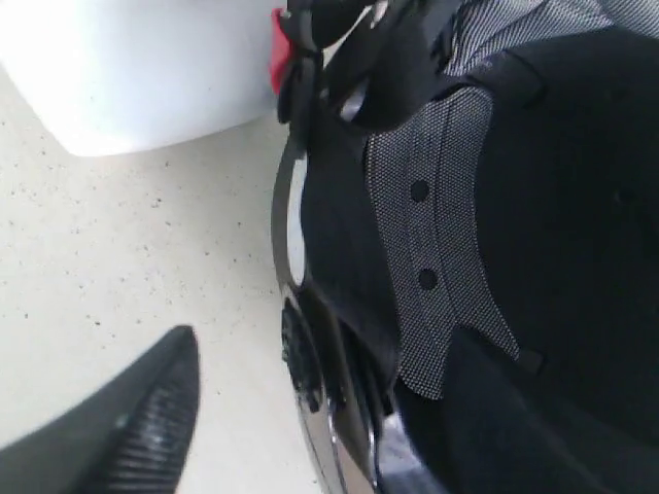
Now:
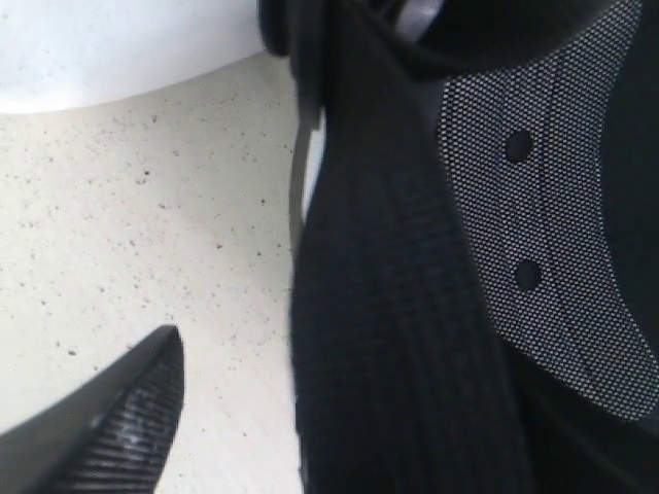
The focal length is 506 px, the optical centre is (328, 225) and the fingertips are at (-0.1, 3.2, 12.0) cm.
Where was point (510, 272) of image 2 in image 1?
[415, 276]
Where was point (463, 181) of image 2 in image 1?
[383, 211]
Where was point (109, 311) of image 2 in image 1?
[126, 295]
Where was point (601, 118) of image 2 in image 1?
[473, 175]
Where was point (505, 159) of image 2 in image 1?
[410, 198]
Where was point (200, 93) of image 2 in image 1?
[200, 148]
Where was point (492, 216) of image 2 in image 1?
[403, 237]
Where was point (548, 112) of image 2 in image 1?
[437, 169]
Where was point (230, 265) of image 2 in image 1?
[214, 267]
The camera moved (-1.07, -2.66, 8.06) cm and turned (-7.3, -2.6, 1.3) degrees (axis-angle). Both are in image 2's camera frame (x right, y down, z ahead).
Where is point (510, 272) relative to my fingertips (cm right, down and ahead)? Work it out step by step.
Same point in image 1: (415, 276)
Lens distortion: small
With the camera's turn undone = (415, 276) rotated by (7.3, 2.6, -1.3) degrees = (439, 209)
Disparity in x = 439 - 510 = -71 px
Pixels from centre = 439 - 328 = 111 px
Depth = (focal length * move right - pixels from centre * move ahead) / disparity = (506 * (-1.07) - 111 * 8.06) / (-71) = (-541.42 - 894.66) / (-71) = -1436.08 / (-71) = 20.2 cm
Right of the camera = (x - centre x) * depth / focal length = (510 - 328) * 20.2 / 506 = 7.3 cm
Down from the camera = (y - centre y) * depth / focal length = (272 - 225) * 20.2 / 506 = 1.9 cm
From the fingertips = (right, down, depth) - fingertips = (7.3, 1.9, 20.2) - (-0.1, 3.2, 12.0) = (7.4, -1.3, 8.2) cm
Between the fingers? no
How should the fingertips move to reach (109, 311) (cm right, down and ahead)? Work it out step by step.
Same point in image 1: (126, 295)
Lens distortion: small
With the camera's turn undone = (126, 295) rotated by (7.3, 2.6, -1.3) degrees = (155, 234)
Disparity in y = 234 - 311 = -77 px
Pixels from centre = 234 - 225 = 9 px
Depth = (focal length * move down - pixels from centre * move ahead) / disparity = (506 * (-2.66) - 9 * 8.06) / (-77) = (-1345.96 - 72.54) / (-77) = -1418.5 / (-77) = 18.4 cm
Right of the camera = (x - centre x) * depth / focal length = (109 - 328) * 18.4 / 506 = -8.0 cm
Down from the camera = (y - centre y) * depth / focal length = (311 - 225) * 18.4 / 506 = 3.1 cm
From the fingertips = (right, down, depth) - fingertips = (-8.0, 3.1, 18.4) - (-0.1, 3.2, 12.0) = (-7.9, -0.1, 6.4) cm
Between the fingers? no
